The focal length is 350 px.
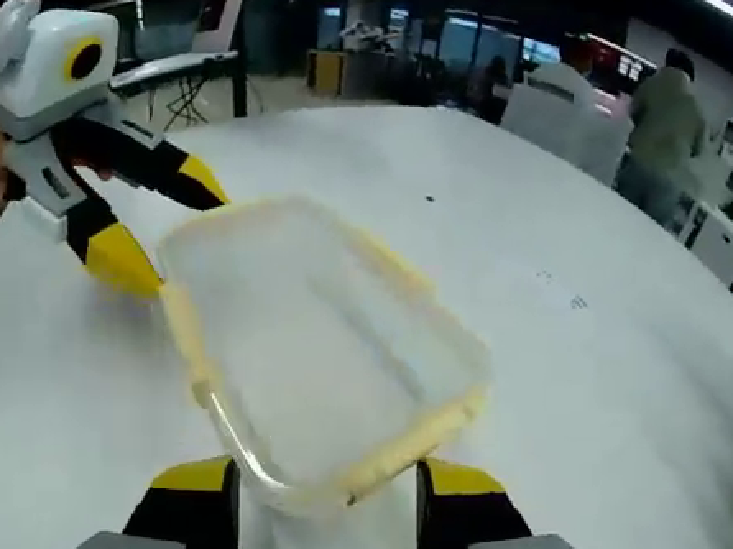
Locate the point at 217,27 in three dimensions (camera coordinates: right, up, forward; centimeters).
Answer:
(-31.1, 58.1, 59.4)

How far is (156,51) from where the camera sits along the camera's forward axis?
363.8 centimetres

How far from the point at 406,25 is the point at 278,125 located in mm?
5094

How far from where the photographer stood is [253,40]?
4.259 m

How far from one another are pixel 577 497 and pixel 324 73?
5344 mm

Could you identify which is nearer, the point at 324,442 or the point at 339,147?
the point at 324,442

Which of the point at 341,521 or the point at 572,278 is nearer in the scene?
the point at 341,521

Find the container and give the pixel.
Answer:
(319, 341)

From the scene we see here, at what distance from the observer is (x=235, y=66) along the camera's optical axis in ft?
2.284

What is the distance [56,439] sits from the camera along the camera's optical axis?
0.416 feet

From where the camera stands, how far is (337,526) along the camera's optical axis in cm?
13.3

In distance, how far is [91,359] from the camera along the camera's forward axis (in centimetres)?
17.8

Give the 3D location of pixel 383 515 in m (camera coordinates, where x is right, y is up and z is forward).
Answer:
(0.012, -0.116, 0.140)

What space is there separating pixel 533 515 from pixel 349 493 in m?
0.127

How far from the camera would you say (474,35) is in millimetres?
3947

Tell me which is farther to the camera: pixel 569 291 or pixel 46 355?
pixel 569 291

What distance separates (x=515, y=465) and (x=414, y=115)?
0.842 m

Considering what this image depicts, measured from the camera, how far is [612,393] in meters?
0.215
